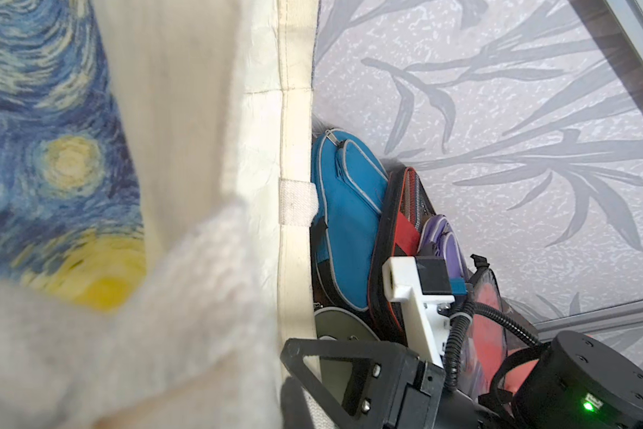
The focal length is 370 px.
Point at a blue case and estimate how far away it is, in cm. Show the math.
Position in the image: (348, 169)
Opposite edges: (348, 309), (350, 133)
Apparent span = √((350 − 348)² + (309 − 133)²) = 176 px
Real span ≈ 24.8 cm
Depth = focal length × real span / apparent span = 370 × 24.8 / 176 = 52.1 cm
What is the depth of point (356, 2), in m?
0.489
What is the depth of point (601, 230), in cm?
65.7
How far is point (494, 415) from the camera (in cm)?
24.4
